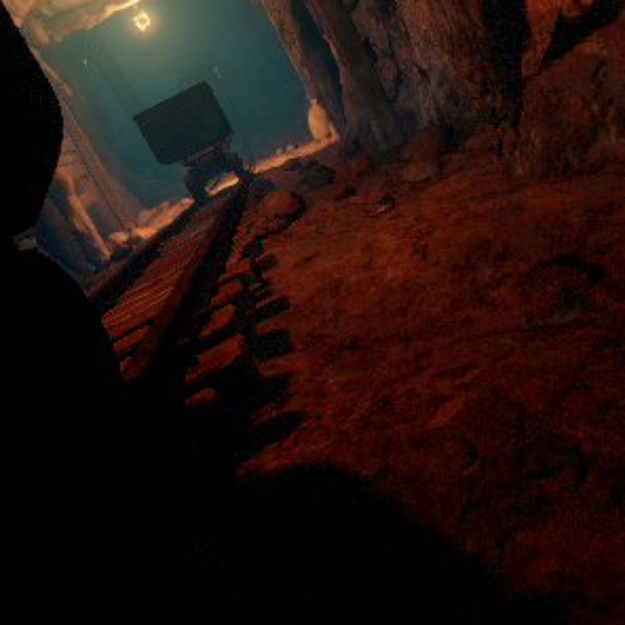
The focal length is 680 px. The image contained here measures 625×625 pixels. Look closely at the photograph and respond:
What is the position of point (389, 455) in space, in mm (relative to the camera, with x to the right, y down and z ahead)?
(145, 252, 1262)

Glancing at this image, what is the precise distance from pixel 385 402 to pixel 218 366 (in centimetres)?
44

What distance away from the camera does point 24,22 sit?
11533mm

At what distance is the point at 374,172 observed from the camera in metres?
4.71

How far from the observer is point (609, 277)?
1673 millimetres

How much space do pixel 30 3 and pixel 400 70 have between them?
720cm

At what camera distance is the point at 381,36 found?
731cm

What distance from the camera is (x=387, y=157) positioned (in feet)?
19.2

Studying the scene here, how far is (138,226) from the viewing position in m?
12.5

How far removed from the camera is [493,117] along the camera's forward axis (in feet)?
9.30

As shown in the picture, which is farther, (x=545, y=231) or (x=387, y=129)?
(x=387, y=129)

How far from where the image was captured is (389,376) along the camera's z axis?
5.71 ft

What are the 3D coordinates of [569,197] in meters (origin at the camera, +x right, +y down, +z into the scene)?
(0.92, -0.42, 2.31)

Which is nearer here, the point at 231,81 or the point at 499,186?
the point at 499,186

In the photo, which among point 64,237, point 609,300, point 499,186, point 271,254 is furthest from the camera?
point 64,237

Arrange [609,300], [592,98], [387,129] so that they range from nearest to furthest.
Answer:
[609,300], [592,98], [387,129]

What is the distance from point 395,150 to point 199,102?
153 inches

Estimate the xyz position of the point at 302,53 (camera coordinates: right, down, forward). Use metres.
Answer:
(-0.11, -3.43, 8.59)

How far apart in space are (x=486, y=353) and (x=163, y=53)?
23562mm

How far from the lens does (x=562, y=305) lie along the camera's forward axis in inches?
62.0

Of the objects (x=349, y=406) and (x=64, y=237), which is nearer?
(x=349, y=406)

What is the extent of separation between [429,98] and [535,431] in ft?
16.0

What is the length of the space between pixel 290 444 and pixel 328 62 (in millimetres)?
7833
